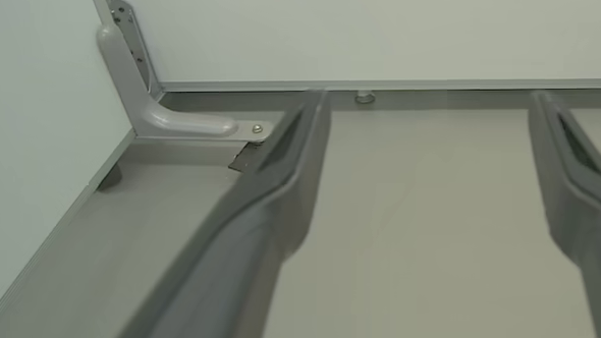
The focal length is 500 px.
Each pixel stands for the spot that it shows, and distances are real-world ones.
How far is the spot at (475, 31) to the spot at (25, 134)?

0.630 m

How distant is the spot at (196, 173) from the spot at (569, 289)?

0.596 m

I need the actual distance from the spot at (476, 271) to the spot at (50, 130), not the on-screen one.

0.565 m

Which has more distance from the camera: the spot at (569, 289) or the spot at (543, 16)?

the spot at (543, 16)

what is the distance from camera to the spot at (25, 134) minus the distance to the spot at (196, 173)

-0.239 m

